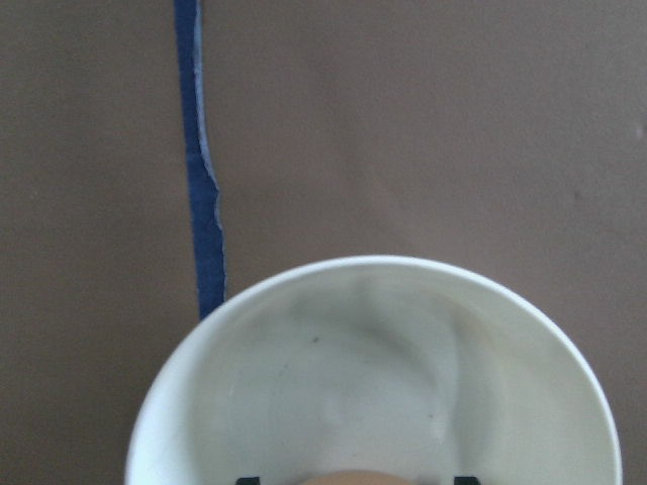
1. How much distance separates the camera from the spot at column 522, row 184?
approximately 15.2 cm
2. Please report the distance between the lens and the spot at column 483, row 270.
approximately 15.5 cm
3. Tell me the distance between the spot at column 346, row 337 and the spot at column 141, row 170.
approximately 8.5 cm
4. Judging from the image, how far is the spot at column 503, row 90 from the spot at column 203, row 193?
approximately 10.1 cm
